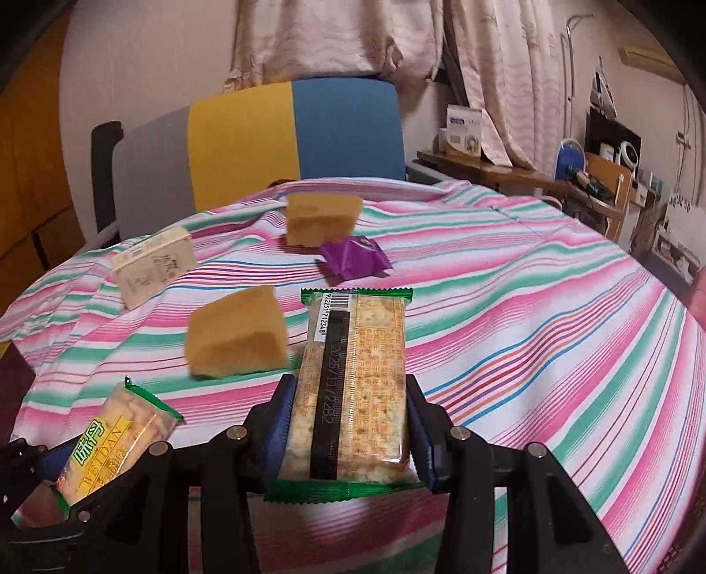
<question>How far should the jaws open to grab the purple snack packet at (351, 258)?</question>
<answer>approx. 53 mm</answer>
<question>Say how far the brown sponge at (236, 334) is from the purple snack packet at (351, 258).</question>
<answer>approx. 123 mm</answer>
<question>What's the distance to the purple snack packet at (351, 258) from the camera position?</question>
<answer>approx. 237 mm</answer>
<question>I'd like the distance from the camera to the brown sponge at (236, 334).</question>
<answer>approx. 159 mm</answer>
